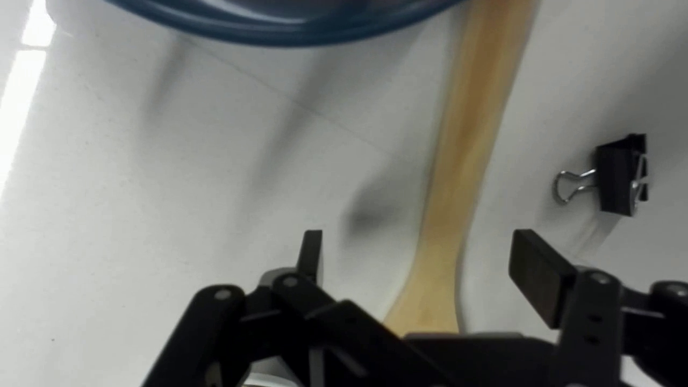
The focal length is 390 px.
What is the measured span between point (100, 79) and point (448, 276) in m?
0.18

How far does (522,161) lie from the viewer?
0.18m

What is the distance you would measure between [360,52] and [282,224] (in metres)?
0.08

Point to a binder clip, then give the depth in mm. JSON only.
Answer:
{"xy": [619, 178], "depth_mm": 181}

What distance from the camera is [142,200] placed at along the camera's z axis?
17.4 cm

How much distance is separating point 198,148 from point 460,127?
4.50 inches

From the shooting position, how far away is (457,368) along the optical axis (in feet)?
0.28

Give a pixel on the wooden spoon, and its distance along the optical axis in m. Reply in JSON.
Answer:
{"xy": [462, 172], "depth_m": 0.181}

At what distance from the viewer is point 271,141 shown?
0.558 feet

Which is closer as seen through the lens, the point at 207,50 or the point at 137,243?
the point at 207,50

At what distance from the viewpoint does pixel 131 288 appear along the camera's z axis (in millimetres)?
189

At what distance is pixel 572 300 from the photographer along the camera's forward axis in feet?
0.33

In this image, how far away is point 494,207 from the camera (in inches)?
7.44

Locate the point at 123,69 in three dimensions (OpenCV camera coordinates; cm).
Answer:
(-8.8, -5.0, 15.6)

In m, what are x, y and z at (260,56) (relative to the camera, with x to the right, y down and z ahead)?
(-0.035, -0.056, 0.158)

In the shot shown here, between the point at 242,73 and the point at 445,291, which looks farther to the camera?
the point at 445,291

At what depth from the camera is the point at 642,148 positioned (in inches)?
7.11

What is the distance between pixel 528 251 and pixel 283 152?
10.6cm
